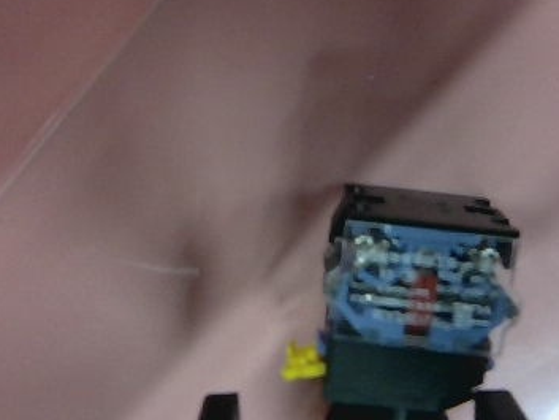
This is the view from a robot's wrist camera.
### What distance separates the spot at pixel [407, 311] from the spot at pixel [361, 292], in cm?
The vector from the spot at pixel [407, 311] to the spot at pixel [361, 292] has a length of 0.9 cm.

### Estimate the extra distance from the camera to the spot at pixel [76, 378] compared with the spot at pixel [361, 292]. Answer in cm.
From the viewpoint, the spot at pixel [76, 378] is farther than the spot at pixel [361, 292] by approximately 4.1 cm.

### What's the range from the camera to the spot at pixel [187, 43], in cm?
The spot at pixel [187, 43] has a depth from the camera of 15.7 cm.

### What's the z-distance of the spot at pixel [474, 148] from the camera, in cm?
The image puts the spot at pixel [474, 148] at a depth of 15.9 cm.

